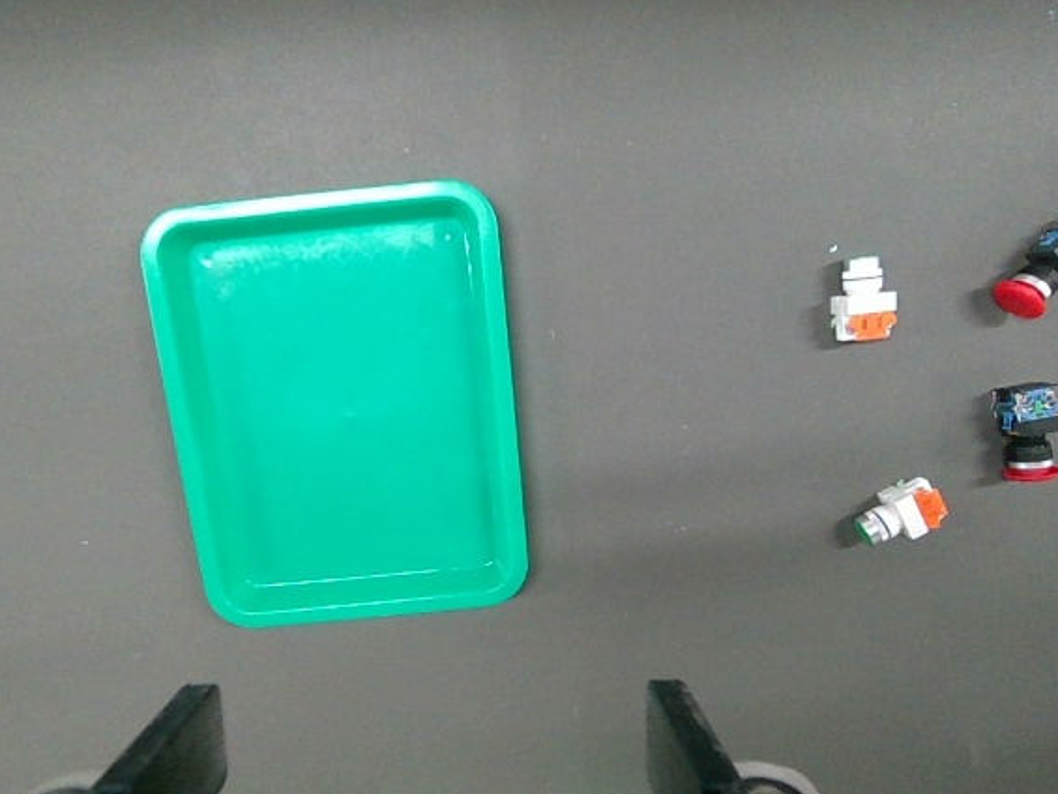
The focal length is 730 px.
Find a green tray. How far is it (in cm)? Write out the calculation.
Position in the image: (330, 326)
Endpoints: (314, 195), (358, 616)
Size in the image = √((358 − 314)² + (616 − 195)²) = 423 px
Real size ≈ 33.0 cm
Depth = focal length × real size ÷ size in the image = 730 × 33.0 ÷ 423 = 57.0 cm
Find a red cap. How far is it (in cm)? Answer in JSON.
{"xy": [1021, 298], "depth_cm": 54.8}
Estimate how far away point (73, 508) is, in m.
0.60
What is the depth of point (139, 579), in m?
0.62
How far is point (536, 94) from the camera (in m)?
0.54
